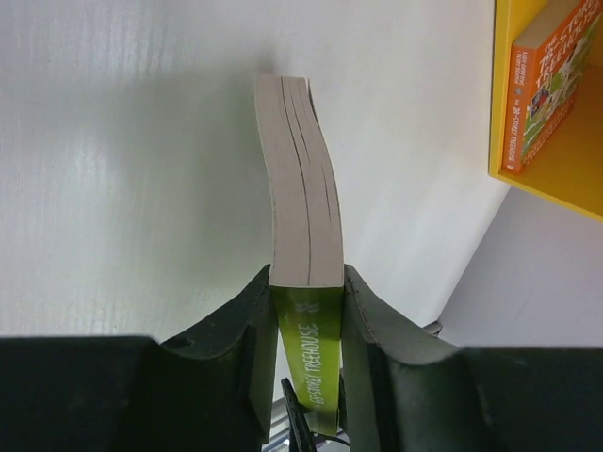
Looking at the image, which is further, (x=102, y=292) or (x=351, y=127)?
(x=351, y=127)

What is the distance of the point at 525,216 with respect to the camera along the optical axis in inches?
25.18

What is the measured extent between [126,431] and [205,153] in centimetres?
18.3

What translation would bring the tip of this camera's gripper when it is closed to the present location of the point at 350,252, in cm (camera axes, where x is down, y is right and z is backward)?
(0.7, 4.3, -21.4)

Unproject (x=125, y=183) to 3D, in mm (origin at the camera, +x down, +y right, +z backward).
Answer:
(-22, -89, -181)

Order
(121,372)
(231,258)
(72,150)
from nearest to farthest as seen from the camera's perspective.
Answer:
(121,372) → (72,150) → (231,258)

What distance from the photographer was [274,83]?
0.551 feet

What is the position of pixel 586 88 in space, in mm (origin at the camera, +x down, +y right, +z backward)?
(-195, 394, -512)

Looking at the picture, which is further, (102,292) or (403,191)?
(403,191)

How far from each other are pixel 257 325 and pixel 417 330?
0.04 m

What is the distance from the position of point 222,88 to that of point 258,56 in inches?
1.04

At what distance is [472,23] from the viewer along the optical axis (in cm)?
31.2

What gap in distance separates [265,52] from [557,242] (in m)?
0.62

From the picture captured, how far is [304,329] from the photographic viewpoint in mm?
134

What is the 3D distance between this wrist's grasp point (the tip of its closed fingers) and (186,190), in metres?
0.10

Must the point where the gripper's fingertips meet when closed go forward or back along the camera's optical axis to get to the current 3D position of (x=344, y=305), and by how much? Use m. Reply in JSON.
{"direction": "back", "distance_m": 0.037}

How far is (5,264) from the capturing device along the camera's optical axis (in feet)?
0.53

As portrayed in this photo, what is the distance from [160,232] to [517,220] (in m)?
0.64

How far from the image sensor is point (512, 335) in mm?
669

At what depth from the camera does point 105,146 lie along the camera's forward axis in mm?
167

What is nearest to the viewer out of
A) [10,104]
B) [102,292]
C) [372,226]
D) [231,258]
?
[10,104]

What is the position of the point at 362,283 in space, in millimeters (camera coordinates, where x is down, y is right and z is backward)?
(18, 18, -118)

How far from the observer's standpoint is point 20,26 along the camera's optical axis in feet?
0.42

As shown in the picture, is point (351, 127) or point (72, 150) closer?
point (72, 150)

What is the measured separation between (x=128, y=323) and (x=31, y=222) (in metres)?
0.09

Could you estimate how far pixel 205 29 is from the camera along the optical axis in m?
0.17

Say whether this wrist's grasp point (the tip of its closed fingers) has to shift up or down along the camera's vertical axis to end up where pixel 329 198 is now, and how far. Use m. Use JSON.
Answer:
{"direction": "up", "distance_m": 0.029}
